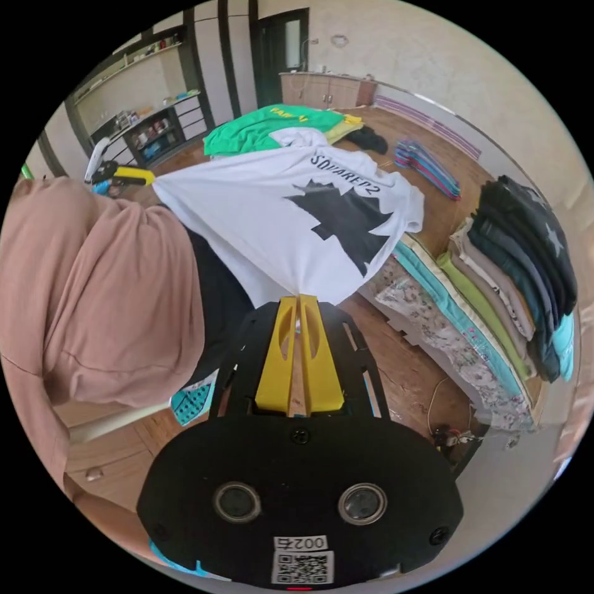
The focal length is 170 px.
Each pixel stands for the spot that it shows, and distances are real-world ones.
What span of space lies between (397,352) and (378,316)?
0.883ft

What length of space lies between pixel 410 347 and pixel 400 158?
111.9 centimetres

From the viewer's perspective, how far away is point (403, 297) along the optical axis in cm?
63.6

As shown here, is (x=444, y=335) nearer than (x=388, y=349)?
Yes

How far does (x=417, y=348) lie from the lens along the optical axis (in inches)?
38.49

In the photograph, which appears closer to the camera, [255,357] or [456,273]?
[255,357]

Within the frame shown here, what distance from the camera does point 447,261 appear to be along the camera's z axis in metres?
0.422

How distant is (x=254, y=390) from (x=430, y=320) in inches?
30.50

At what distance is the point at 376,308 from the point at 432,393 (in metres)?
0.740

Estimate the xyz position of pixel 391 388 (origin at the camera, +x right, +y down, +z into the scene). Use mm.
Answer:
(582, 567, 901)

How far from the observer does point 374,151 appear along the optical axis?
70.3 centimetres

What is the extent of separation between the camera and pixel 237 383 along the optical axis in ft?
0.209

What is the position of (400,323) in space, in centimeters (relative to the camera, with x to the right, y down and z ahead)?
(60.7, 15.4, 91.8)

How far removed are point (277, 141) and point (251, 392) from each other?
0.854 meters

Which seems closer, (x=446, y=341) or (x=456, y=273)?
(x=456, y=273)

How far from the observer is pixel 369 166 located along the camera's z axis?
549mm

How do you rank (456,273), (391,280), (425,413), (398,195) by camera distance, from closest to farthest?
(456,273) < (398,195) < (391,280) < (425,413)

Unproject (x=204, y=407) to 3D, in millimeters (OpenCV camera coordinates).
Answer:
(-253, 298, 383)

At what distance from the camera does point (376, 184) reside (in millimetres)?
562

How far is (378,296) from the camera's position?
0.739 metres

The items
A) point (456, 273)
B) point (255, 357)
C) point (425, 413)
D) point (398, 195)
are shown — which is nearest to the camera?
point (255, 357)

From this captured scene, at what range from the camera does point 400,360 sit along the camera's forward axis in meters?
0.959

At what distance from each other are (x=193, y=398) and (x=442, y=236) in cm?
98.0
